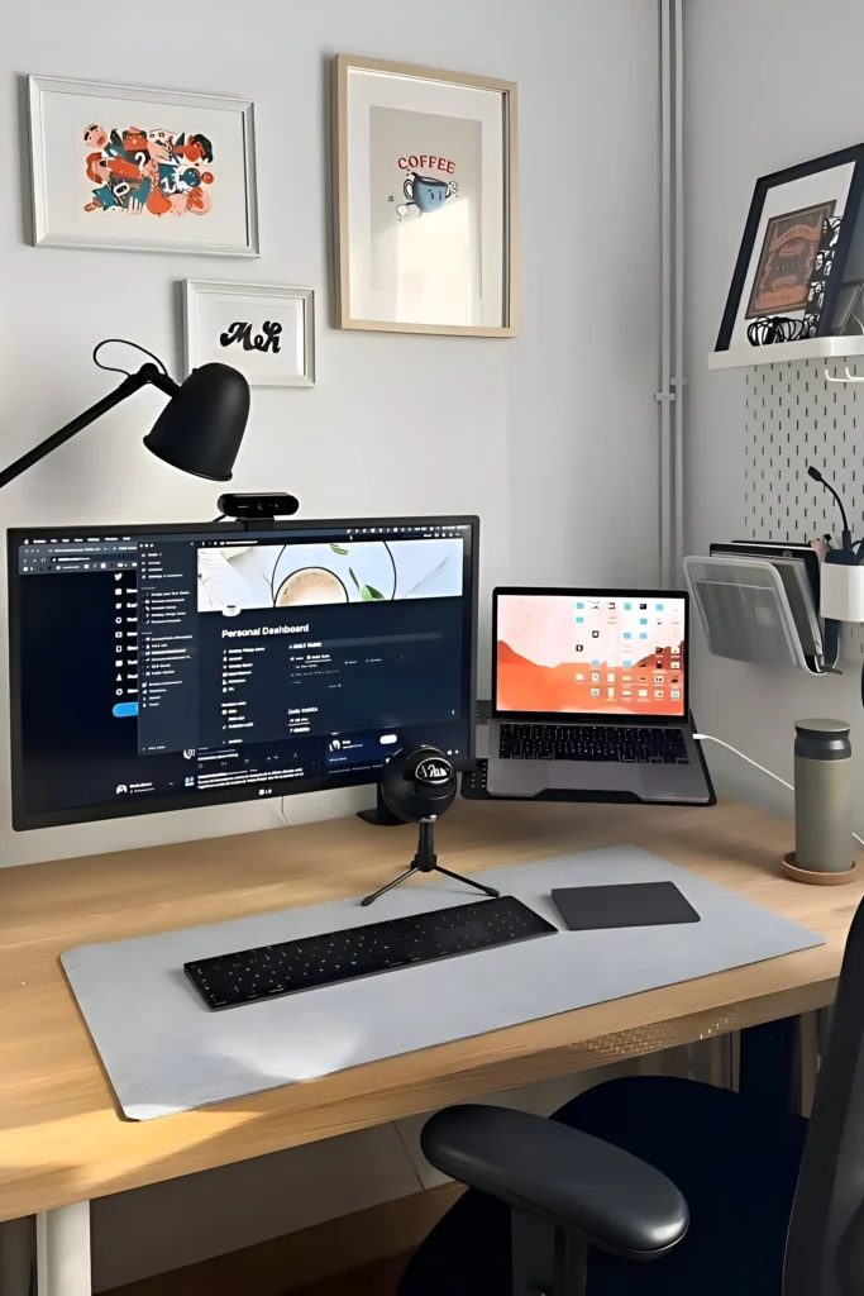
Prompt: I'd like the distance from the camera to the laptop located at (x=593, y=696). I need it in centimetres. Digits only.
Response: 251

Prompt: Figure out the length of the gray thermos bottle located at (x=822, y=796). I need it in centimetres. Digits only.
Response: 19

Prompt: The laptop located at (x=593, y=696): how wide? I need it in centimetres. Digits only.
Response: 34

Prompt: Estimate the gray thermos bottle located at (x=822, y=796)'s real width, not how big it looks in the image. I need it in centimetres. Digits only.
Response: 7

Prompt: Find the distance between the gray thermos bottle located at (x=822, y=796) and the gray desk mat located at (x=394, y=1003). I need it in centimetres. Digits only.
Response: 64

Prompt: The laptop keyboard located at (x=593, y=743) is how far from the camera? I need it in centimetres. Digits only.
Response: 246

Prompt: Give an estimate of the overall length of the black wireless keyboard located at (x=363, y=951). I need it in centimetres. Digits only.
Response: 39

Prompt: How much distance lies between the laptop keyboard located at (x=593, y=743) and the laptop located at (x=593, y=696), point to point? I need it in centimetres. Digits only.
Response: 8

